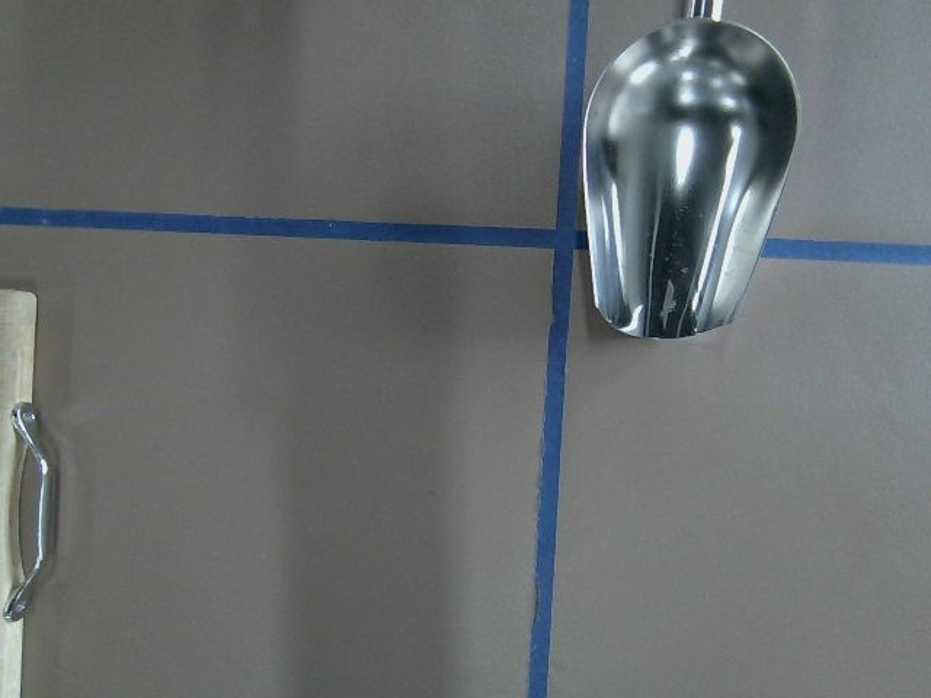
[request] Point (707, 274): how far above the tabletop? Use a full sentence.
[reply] Measured up from the tabletop, point (707, 274) is at 1.0 in.
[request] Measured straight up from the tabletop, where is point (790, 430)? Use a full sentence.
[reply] Point (790, 430) is 0.0 in above the tabletop.
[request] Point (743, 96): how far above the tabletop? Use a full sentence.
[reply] Relative to the tabletop, the height of point (743, 96) is 1.6 in.
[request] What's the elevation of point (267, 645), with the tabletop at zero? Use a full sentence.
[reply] Point (267, 645) is 0.0 in above the tabletop.
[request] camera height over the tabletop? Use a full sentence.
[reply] The camera is 14.0 in above the tabletop.
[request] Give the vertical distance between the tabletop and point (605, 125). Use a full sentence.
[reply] Relative to the tabletop, the height of point (605, 125) is 1.3 in.
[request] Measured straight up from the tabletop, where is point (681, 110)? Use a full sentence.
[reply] Measured up from the tabletop, point (681, 110) is at 1.4 in.
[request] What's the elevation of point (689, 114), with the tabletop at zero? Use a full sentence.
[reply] Relative to the tabletop, the height of point (689, 114) is 1.4 in.
